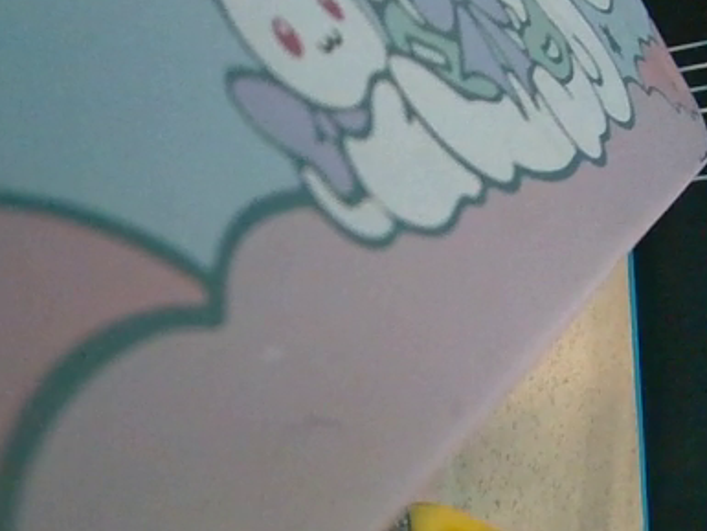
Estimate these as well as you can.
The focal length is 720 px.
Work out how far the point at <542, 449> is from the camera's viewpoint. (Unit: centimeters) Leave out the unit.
37.8
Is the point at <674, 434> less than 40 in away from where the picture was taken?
yes
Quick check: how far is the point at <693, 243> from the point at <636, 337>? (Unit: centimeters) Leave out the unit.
9.2
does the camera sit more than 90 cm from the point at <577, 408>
no
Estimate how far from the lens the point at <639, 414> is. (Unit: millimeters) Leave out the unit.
596
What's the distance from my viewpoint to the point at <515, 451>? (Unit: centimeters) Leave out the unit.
34.5
